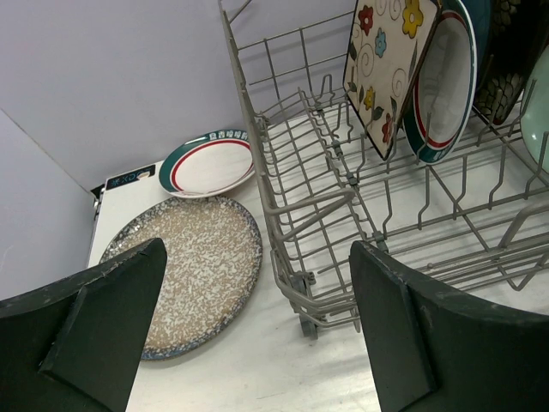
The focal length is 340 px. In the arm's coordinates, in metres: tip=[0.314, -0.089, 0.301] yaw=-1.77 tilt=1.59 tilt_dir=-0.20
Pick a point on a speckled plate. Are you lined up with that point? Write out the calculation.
Speckled plate: at (210, 235)
Spot straight below the gripper: (324, 392)
Gap right in the image ≈ -0.157 m
Gap up in the image ≈ 0.227 m
Image right, in the arm's axes = (cos(yaw), sin(yaw)) = (cos(-1.77), sin(-1.77)) = (-0.198, -0.980)
Image up, in the arm's axes = (-sin(yaw), cos(yaw)) = (0.980, -0.198)
Move = gap right * image right + gap up * image up = -0.157 * (-0.198, -0.980) + 0.227 * (0.980, -0.198) = (0.254, 0.109) m
New position = tip + move = (0.314, -0.089) + (0.254, 0.109) = (0.568, 0.020) m
Distance to move = sqrt(0.254^2 + 0.109^2) = 0.276 m
Lined up (within 0.02 m)? 0.276 >= 0.02, so no
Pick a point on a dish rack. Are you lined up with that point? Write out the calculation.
Dish rack: at (461, 218)
Spot straight below the gripper: (324, 392)
Gap right in the image ≈ 0.203 m
Gap up in the image ≈ 0.198 m
Image right, in the arm's axes = (cos(yaw), sin(yaw)) = (cos(-1.77), sin(-1.77)) = (-0.198, -0.980)
Image up, in the arm's axes = (-sin(yaw), cos(yaw)) = (0.980, -0.198)
Move = gap right * image right + gap up * image up = 0.203 * (-0.198, -0.980) + 0.198 * (0.980, -0.198) = (0.154, -0.238) m
New position = tip + move = (0.314, -0.089) + (0.154, -0.238) = (0.468, -0.327) m
Distance to move = sqrt(0.154^2 + (-0.238)^2) = 0.283 m
Lined up (within 0.02 m)? 0.283 >= 0.02, so no
